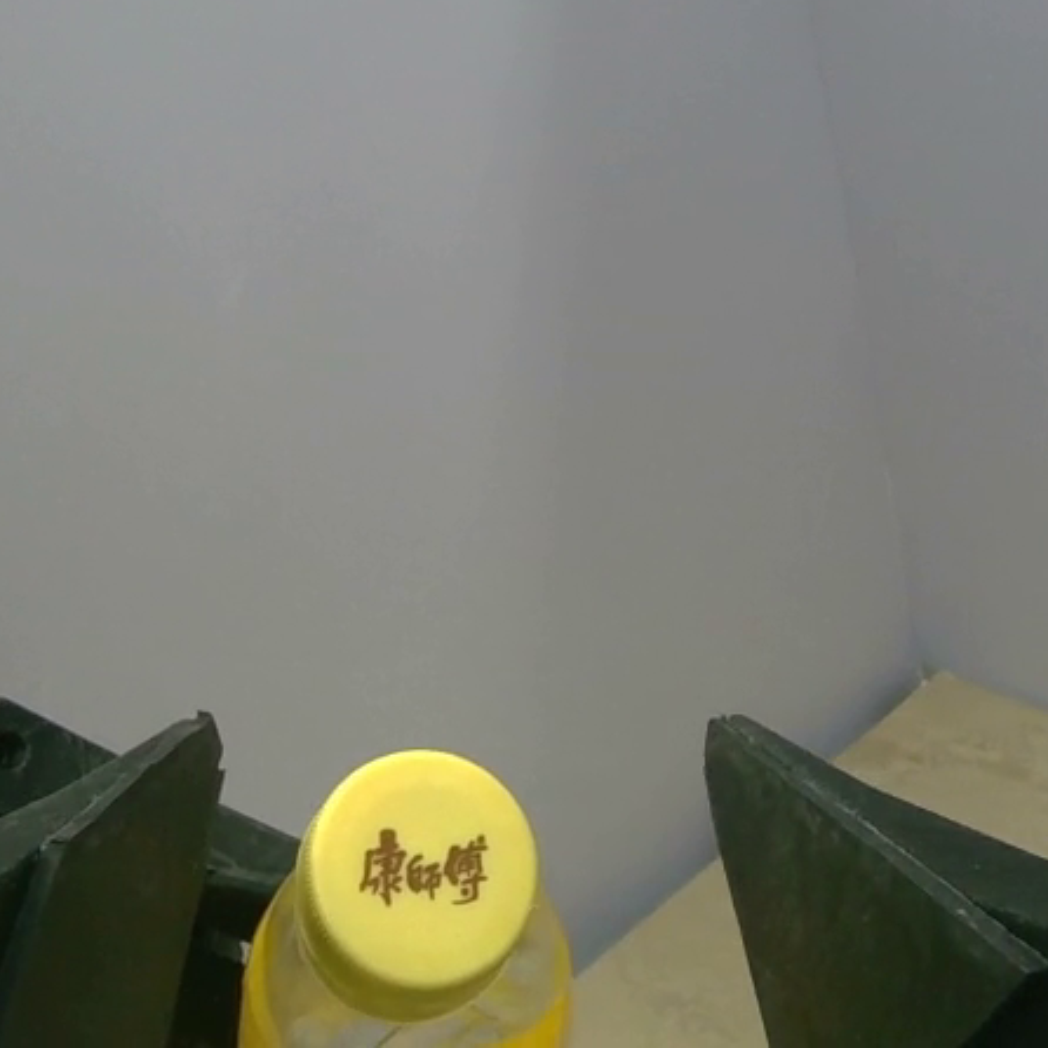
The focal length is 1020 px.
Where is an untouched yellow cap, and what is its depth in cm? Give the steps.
Position in the image: (414, 865)
Edges: (308, 832), (518, 937)
Span in pixels = sqrt((518 - 308)**2 + (937 - 832)**2) = 235 px
Actual span ~ 2.8 cm
Distance from the camera = focal length * actual span / span in pixels = 1020 * 2.8 / 235 = 12.2 cm
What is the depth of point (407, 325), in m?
0.64
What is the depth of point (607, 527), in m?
0.75
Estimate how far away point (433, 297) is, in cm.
64.6
